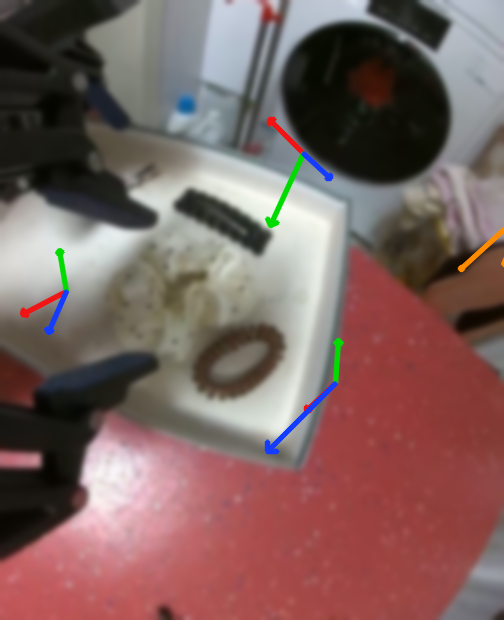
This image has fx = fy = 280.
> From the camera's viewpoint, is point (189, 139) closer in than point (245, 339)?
Nope
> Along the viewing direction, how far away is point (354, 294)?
About 23.4 centimeters
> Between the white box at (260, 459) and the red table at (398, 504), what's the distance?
About 15.5 centimeters
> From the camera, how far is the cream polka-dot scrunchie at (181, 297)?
About 16.2 centimeters
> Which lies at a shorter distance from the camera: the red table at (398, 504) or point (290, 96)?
The red table at (398, 504)
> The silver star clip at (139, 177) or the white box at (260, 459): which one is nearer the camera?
The white box
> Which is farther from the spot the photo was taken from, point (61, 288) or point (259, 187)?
Point (259, 187)
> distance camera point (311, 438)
About 15.1 centimeters
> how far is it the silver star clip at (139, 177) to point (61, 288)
About 11.6 centimeters
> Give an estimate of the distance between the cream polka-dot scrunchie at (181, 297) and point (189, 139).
About 14.8 centimeters
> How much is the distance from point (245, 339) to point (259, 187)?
About 14.4 centimeters
